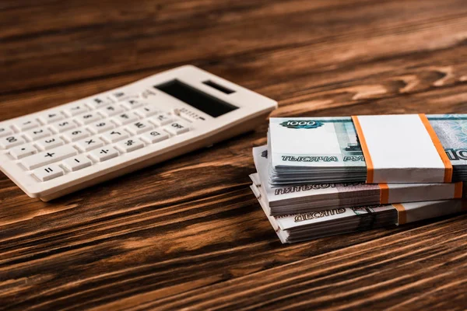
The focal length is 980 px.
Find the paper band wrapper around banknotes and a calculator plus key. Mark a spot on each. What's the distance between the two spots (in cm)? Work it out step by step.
Paper band wrapper around banknotes: at (402, 149), depth ≈ 52.1 cm
Calculator plus key: at (48, 157), depth ≈ 56.5 cm
Offset in the image plane ≈ 19.6 cm
Depth offset = 56.5 − 52.1 = 4.4 cm
Distance = √(offset in the image plane² + depth offset²) = √(19.6² + 4.4²) = 20.1 cm
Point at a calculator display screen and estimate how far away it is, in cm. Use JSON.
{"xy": [196, 98], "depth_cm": 64.9}
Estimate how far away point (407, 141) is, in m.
0.528
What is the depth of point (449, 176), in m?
0.505
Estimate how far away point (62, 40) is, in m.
0.852
